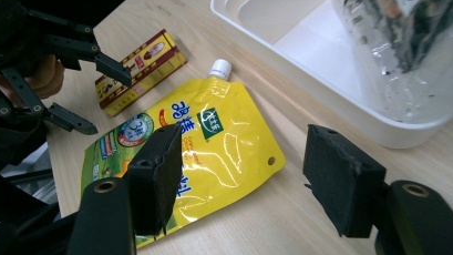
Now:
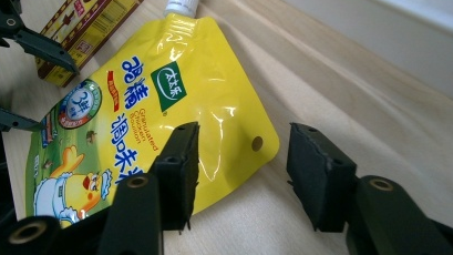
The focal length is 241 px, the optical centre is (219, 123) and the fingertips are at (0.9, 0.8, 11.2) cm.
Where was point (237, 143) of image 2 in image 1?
[258, 161]
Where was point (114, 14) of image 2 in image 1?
[165, 70]
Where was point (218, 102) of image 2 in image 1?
[245, 136]
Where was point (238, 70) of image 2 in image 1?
[259, 117]
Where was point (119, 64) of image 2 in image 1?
[169, 105]
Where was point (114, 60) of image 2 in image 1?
[166, 102]
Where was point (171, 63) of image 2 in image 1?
[211, 109]
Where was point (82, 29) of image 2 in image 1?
[140, 77]
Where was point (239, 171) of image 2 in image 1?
[257, 179]
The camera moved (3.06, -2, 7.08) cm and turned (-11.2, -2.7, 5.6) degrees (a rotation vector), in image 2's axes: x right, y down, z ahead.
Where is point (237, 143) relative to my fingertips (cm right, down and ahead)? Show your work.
Match in image 1: (258, 161)
Lens distortion: small
Without the rotation = (258, 161) rotated by (11.2, 2.7, -5.6) degrees = (271, 109)
Parallax in x = 271 − 237 = 34 px
Pixels from centre = 271 − 219 = 52 px
Depth = (focal length × move right − pixels from centre × move ahead) / parallax = (241 × 3.06 − 52 × 7.08) / 34 = (737.46 − 368.16) / 34 = 369.3 / 34 = 10.9 cm
Right of the camera = (x − centre x) × depth / focal length = (237 − 219) × 10.9 / 241 = 0.8 cm
Down from the camera = (y − centre y) × depth / focal length = (143 − 123) × 10.9 / 241 = 0.9 cm
From the fingertips = (right, down, depth) − fingertips = (0.8, 0.9, 10.9) − (0.9, 0.8, 11.2) = (-0.1, 0.1, -0.3) cm
Is that point where the fingertips would close? yes
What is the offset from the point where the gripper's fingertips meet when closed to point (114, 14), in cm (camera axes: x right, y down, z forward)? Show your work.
Match in image 1: (165, 70)
Lens distortion: small
Without the rotation = (165, 70) rotated by (11.2, 2.7, -5.6) degrees = (166, 24)
Parallax in x = 166 − 114 = 52 px
Pixels from centre = 166 − 219 = -53 px
Depth = (focal length × move right − pixels from centre × move ahead) / parallax = (241 × 3.06 − (-53) × 7.08) / 52 = (737.46 − (-375.24)) / 52 = 1112.7 / 52 = 21.4 cm
Right of the camera = (x − centre x) × depth / focal length = (114 − 219) × 21.4 / 241 = -9.3 cm
Down from the camera = (y − centre y) × depth / focal length = (14 − 123) × 21.4 / 241 = -9.7 cm
From the fingertips = (right, down, depth) − fingertips = (-9.3, -9.7, 21.4) − (0.9, 0.8, 11.2) = (-10.2, -10.5, 10.2) cm
Is that point where the fingertips would close? no
